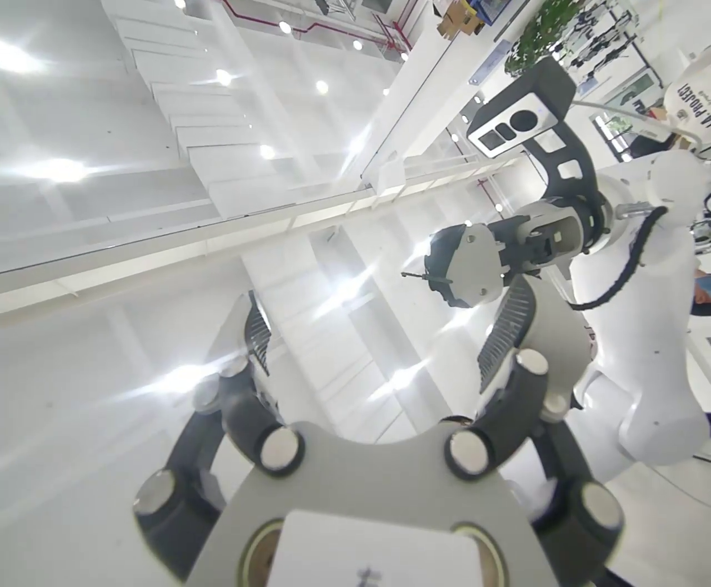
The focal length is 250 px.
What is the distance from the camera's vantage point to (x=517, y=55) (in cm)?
419.0

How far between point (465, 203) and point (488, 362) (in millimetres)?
7633

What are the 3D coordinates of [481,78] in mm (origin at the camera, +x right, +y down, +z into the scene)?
(1866, -3482, 4404)

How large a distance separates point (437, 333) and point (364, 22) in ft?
24.652

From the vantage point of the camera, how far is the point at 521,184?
21.976 feet

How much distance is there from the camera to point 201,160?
13.169ft

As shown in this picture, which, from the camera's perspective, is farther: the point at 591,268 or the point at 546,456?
the point at 591,268

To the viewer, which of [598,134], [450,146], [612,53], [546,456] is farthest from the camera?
[450,146]

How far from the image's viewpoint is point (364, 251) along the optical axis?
547.0 cm

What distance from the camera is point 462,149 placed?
22.685 feet

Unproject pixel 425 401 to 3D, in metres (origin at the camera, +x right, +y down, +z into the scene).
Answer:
(1.008, 2.651, 5.151)

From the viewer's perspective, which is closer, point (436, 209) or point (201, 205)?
point (201, 205)

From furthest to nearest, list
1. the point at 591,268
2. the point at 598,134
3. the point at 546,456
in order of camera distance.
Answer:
the point at 598,134 > the point at 591,268 > the point at 546,456

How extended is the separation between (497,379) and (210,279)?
5016 mm

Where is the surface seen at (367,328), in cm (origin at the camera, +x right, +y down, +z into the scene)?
(-19.4, 116.6, 540.7)

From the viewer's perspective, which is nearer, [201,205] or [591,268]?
[591,268]

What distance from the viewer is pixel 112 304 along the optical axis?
10.940 feet

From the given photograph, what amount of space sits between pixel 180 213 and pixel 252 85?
275.2 cm

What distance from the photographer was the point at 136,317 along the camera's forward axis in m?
3.583

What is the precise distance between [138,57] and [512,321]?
6.024 m

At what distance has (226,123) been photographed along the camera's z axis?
4.278 meters

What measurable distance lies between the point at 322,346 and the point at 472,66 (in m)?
5.491

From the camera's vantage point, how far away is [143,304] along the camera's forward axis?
3.656m
